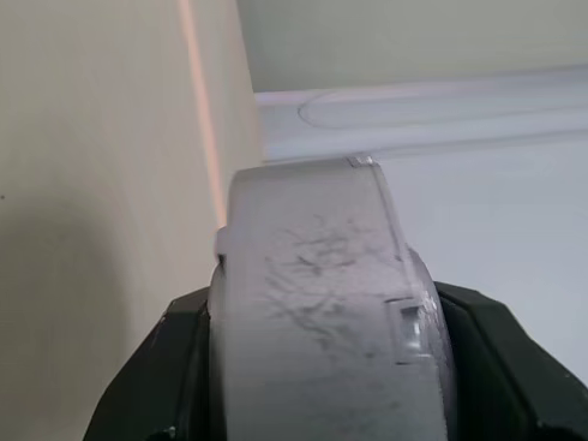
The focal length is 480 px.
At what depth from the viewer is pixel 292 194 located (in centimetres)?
8.7

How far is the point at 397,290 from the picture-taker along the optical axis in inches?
2.78

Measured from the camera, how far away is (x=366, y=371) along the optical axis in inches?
2.52

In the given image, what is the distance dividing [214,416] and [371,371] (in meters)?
0.024

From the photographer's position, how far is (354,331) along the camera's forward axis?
67mm

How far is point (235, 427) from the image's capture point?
0.204 feet

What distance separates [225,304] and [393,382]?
2.6cm

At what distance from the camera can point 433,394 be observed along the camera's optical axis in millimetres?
64

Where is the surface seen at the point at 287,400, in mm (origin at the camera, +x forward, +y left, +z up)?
(63, 1, -24)

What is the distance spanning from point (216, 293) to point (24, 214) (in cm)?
6.0

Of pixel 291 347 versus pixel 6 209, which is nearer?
pixel 291 347

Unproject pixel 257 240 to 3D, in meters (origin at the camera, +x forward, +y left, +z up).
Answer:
(0.078, 0.006, -0.003)

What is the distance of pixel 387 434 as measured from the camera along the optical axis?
0.201 ft

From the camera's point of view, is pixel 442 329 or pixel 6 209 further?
pixel 6 209

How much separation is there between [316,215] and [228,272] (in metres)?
0.019

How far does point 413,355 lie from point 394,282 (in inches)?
0.43

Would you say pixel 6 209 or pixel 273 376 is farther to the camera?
pixel 6 209

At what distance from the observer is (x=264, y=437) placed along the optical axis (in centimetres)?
6.1

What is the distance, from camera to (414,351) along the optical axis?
6.6cm

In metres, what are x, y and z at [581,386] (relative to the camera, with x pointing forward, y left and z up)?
(0.064, -0.038, -0.022)
